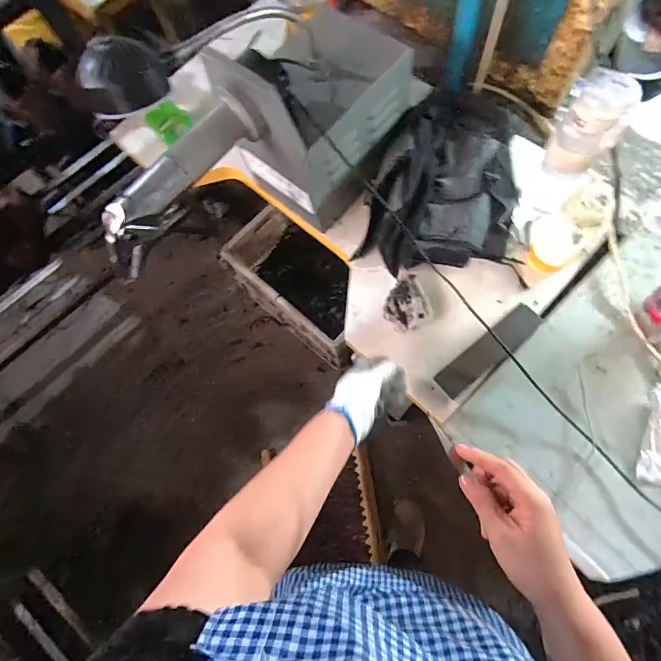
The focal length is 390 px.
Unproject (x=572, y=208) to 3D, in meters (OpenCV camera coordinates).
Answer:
(0.359, -0.180, 0.579)

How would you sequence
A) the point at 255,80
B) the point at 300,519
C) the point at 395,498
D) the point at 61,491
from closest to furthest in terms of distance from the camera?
the point at 300,519
the point at 255,80
the point at 395,498
the point at 61,491

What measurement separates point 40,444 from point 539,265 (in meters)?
1.98

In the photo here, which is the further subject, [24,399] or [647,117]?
[24,399]

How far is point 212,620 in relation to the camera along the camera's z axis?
0.796 ft

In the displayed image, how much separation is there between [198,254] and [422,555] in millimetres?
1505

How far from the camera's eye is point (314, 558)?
3.366ft

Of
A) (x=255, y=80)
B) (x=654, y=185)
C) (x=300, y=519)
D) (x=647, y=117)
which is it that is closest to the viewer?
(x=300, y=519)

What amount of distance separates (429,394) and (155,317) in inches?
55.47

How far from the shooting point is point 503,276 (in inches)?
28.05

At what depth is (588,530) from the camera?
0.58 meters

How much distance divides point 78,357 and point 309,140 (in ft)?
5.52

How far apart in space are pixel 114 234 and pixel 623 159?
98.5cm

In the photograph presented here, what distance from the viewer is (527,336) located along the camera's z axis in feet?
2.17

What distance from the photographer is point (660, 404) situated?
1.942 ft

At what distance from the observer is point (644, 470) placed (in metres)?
0.58

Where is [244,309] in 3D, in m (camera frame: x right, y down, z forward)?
(-0.373, -0.093, 1.712)

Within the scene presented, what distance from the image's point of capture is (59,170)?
1.26 meters

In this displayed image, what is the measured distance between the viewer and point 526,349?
2.158 feet

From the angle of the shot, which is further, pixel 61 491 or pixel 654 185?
pixel 61 491

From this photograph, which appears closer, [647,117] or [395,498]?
[647,117]

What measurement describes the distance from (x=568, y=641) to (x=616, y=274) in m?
0.60

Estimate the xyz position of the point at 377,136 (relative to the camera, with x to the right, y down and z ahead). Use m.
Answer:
(0.085, -0.350, 0.709)
